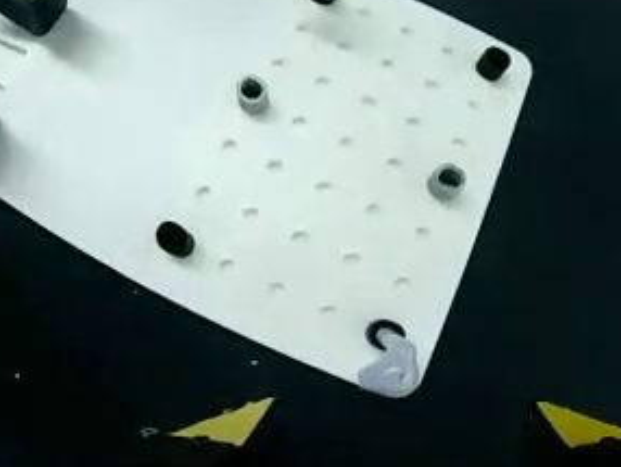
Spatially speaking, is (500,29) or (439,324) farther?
(500,29)

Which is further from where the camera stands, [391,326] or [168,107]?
[168,107]

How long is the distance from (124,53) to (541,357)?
0.22 m

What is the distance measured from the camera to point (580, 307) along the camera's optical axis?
0.17 metres

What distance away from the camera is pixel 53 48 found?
178mm

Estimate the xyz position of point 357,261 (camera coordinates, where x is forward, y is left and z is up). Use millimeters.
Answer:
(164, -17, -10)

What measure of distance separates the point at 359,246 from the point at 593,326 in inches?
4.33

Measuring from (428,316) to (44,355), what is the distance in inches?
6.16

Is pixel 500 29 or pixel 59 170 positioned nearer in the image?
pixel 59 170

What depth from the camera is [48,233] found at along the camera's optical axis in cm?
17.2

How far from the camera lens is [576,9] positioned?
200 mm

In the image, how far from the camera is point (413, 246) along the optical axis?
0.17 m

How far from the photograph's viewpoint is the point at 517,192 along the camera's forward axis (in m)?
0.18

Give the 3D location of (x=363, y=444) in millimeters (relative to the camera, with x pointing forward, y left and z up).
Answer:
(159, -17, -79)

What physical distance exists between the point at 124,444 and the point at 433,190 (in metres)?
0.16

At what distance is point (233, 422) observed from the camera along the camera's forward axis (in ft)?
0.30

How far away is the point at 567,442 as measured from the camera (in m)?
0.08
